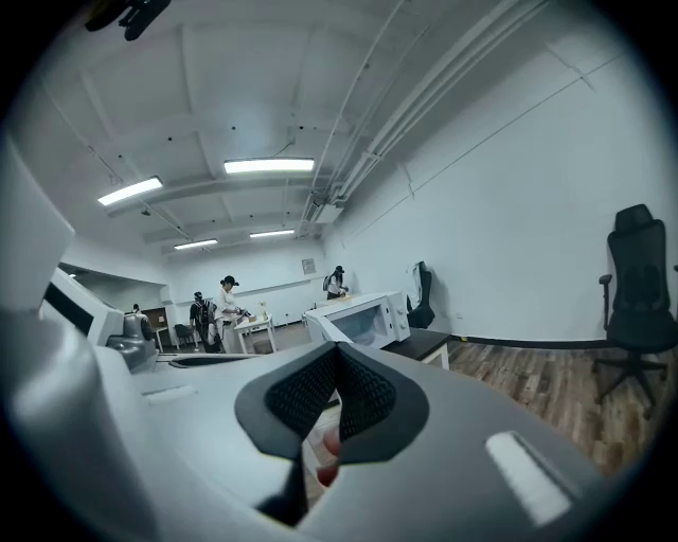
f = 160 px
the spot at (x=443, y=136) range from camera: 151 centimeters
can see the microwave: 1
farther target (the spot at (x=438, y=285), the spot at (x=222, y=172)): the spot at (x=222, y=172)
